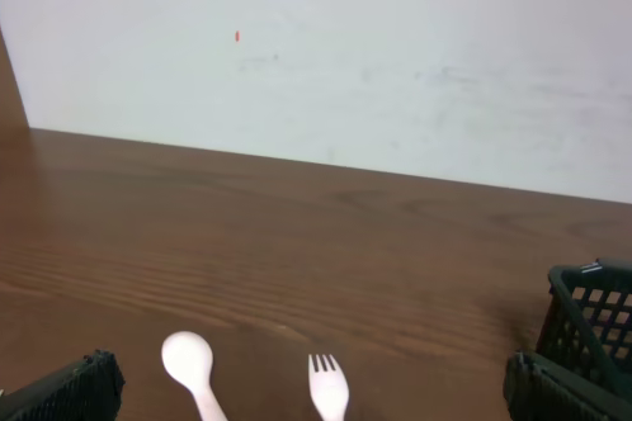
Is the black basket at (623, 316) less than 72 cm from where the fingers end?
yep

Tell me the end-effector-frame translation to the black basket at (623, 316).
23.2 cm right, 11.8 cm down, 17.2 cm forward

